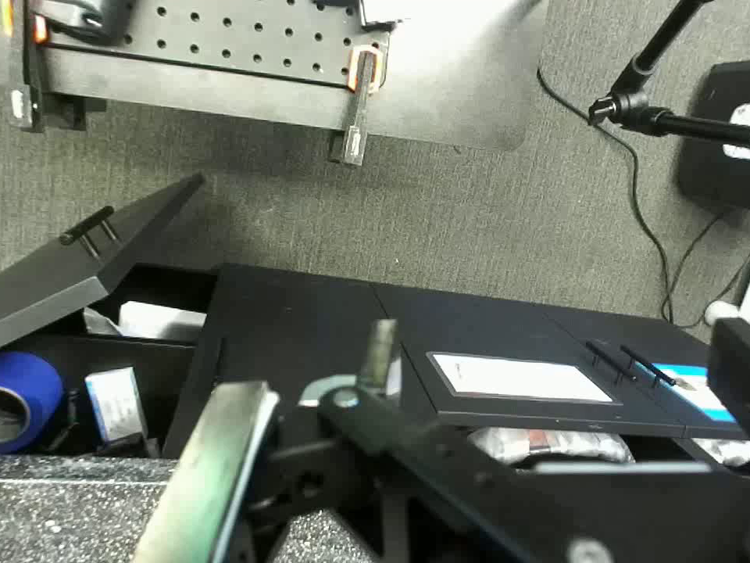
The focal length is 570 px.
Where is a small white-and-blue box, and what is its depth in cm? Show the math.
Position in the image: (116, 405)
Edge pixels: (108, 370), (124, 444)
Size in the image = √((124 - 108)² + (444 - 370)²) = 76 px
Real size ≈ 11.4 cm
Distance = focal length × real size / size in the image = 570 × 11.4 / 76 = 85.5 cm
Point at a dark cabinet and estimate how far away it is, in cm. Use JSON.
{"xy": [485, 312], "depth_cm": 116.5}
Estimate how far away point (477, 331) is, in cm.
104.0
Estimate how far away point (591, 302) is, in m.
1.461
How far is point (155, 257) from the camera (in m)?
1.195
